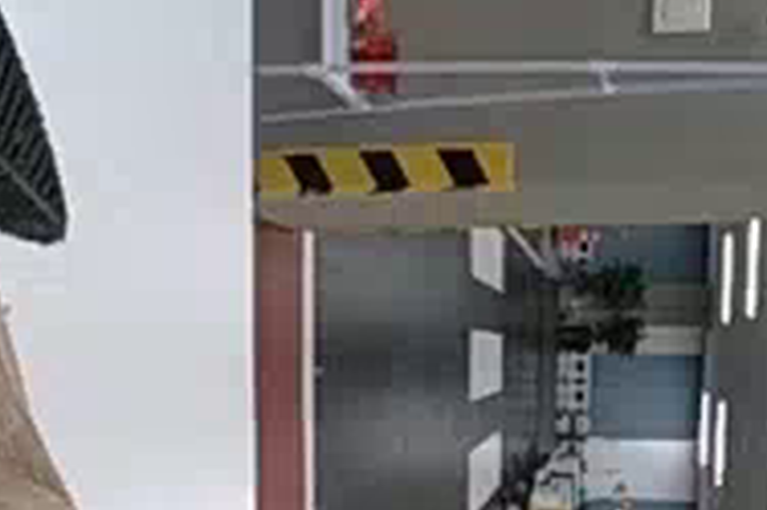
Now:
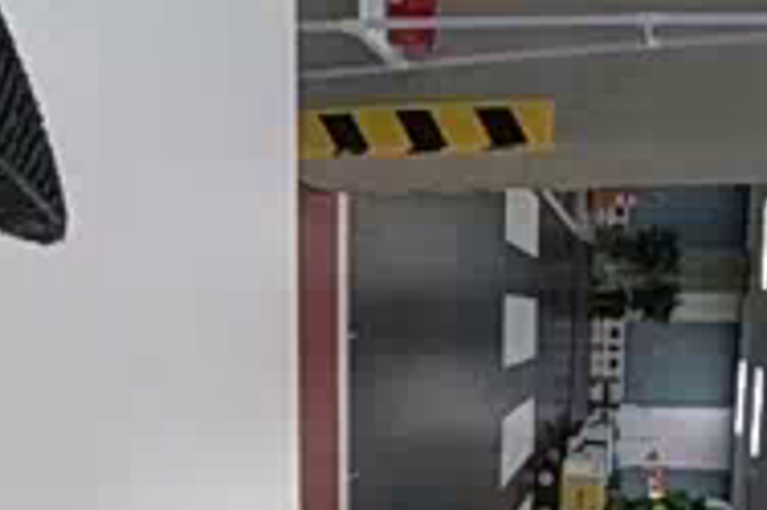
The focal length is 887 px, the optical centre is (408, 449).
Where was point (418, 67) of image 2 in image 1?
[381, 109]
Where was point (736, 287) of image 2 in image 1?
[698, 321]
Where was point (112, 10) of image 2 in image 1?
[70, 70]
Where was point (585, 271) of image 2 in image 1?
[551, 306]
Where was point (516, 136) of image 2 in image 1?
[477, 177]
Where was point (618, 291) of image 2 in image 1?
[583, 325]
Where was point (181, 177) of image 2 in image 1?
[137, 226]
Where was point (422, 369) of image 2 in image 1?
[388, 402]
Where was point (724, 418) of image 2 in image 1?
[689, 450]
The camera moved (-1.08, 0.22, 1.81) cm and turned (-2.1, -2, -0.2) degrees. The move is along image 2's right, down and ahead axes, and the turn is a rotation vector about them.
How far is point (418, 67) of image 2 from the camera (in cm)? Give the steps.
In image 1: (381, 109)
Lens distortion: small
Corrected for the turn = (381, 109) rotated by (2.1, 2, 0.2) degrees = (413, 71)
Disparity in x = 413 - 418 = -5 px, too small to triangulate
Depth by eye ≈ 194.4 cm
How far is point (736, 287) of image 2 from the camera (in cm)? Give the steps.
In image 1: (698, 321)
Lens distortion: small
Corrected for the turn = (698, 321) rotated by (2.1, 2, 0.2) degrees = (735, 287)
Disparity in x = 735 - 736 = -1 px, too small to triangulate
Depth by eye ≈ 947.1 cm
